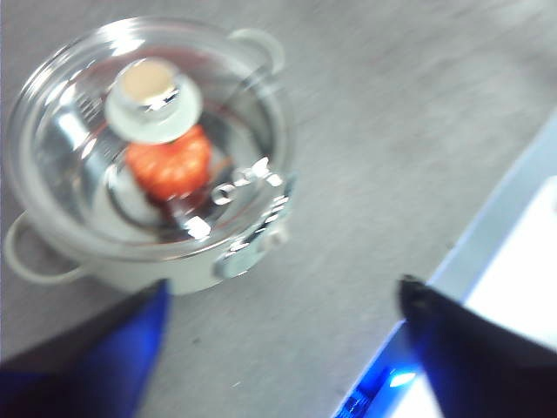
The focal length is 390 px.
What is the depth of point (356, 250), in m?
0.47
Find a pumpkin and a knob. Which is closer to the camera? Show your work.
Pumpkin: pixel (171, 164), depth ~ 38.6 cm
Knob: pixel (154, 95), depth ~ 29.6 cm
Depths: 29.6 < 38.6
Closer to the camera: knob
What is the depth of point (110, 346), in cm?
8.3
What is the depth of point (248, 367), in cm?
41.0
